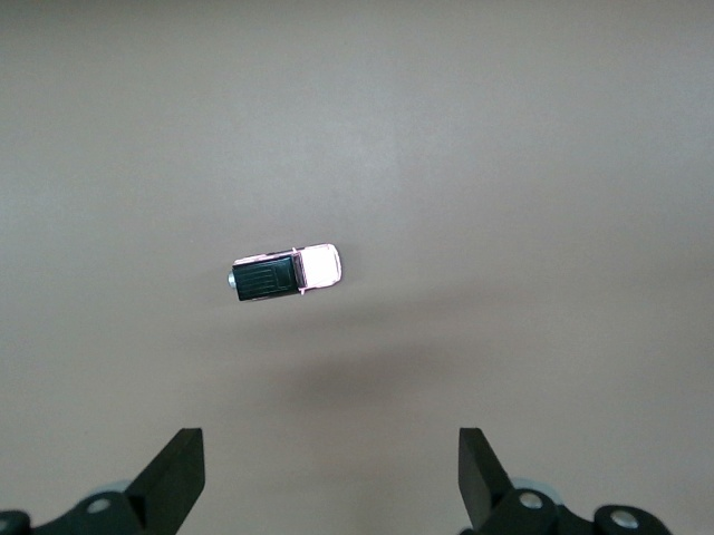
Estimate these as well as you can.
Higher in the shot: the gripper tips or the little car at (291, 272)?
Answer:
the little car at (291, 272)
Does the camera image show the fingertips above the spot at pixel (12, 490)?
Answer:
yes
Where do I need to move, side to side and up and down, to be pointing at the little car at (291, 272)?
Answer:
7 centimeters left / 3 centimeters up
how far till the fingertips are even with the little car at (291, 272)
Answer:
35 centimeters
